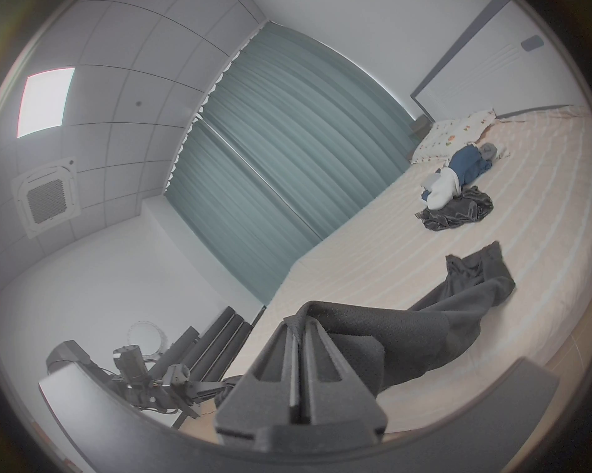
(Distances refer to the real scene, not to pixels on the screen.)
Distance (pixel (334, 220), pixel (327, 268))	1.0 m.
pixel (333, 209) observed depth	1.8 m.
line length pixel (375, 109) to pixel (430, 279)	1.8 m.
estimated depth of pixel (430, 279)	0.3 m.
